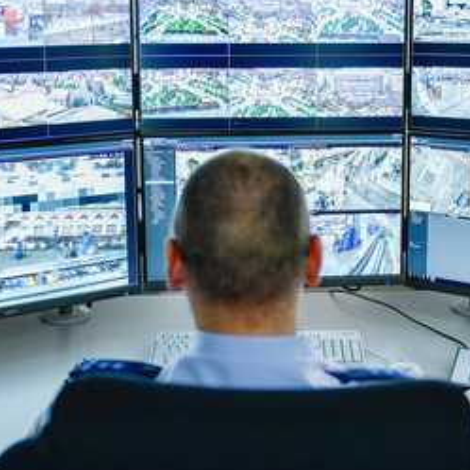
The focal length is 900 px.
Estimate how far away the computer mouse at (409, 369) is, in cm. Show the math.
Opposite edges: (390, 365), (424, 373)
Real size ≈ 6.8 cm
Size in the image = sqrt((424 - 390)^2 + (373 - 365)^2) = 35 px
Distance from the camera = focal length * real size / size in the image = 900 * 6.8 / 35 = 174.9 cm
